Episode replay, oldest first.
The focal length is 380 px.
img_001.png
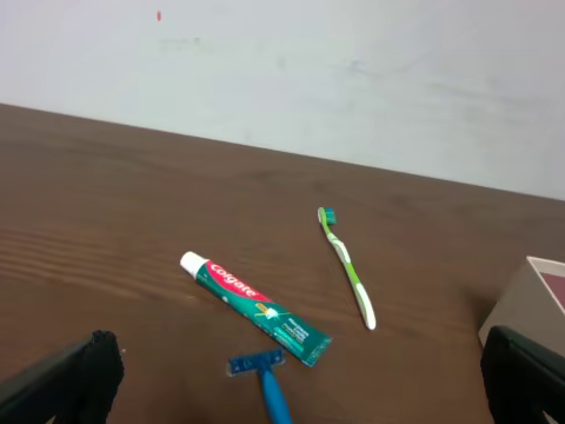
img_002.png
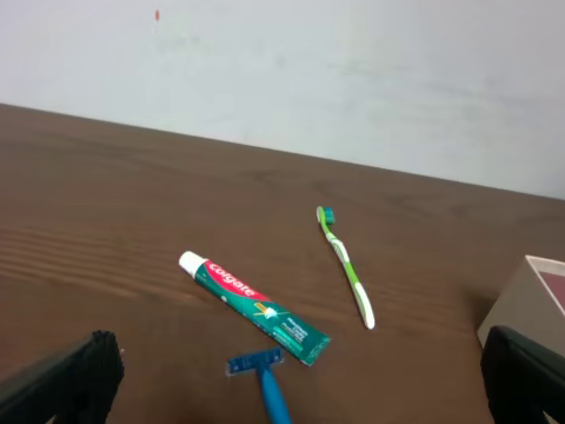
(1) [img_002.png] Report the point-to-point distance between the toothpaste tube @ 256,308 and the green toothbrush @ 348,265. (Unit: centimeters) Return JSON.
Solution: {"value_cm": 11.4}
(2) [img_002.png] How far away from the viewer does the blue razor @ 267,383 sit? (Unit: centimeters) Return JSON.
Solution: {"value_cm": 25.0}
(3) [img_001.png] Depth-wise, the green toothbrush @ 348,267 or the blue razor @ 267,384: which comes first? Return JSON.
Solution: {"value": "blue razor"}
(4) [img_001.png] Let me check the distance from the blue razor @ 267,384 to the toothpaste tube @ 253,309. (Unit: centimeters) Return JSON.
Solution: {"value_cm": 6.8}
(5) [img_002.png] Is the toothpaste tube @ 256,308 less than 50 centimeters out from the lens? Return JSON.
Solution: {"value": true}
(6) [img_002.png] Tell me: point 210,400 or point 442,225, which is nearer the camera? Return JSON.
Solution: {"value": "point 210,400"}
